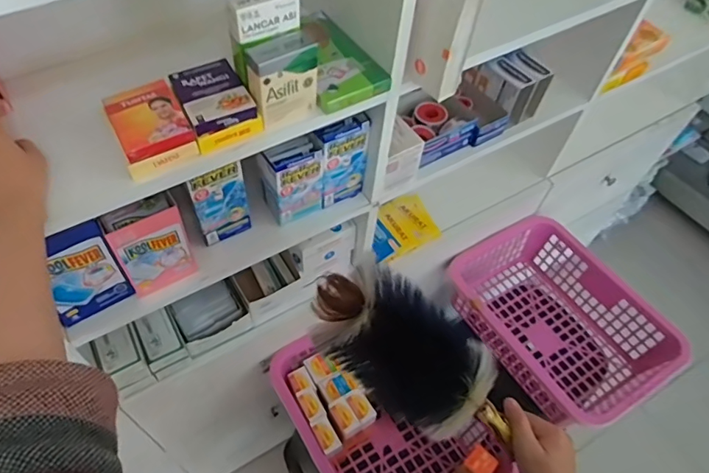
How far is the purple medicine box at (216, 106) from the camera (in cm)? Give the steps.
Endpoints: (199, 65), (233, 143)
Real size ≈ 9.6 cm
Size in pixels = √((233 − 199)² + (143 − 65)²) = 85 px
Focal length ≈ 490 px
Depth = focal length × real size / size in pixels = 490 × 9.6 / 85 = 55.3 cm
